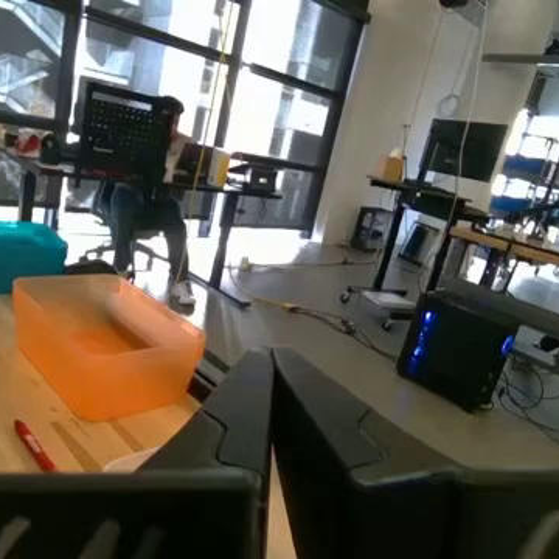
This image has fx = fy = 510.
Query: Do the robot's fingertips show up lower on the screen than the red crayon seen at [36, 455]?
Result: No.
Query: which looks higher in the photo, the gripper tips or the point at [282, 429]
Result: The gripper tips.
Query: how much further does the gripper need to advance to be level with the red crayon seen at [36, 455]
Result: 20.3cm.
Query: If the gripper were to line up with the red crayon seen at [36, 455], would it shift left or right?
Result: Left.
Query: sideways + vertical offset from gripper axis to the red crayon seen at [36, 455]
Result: Left by 15.2cm / down by 19.4cm.
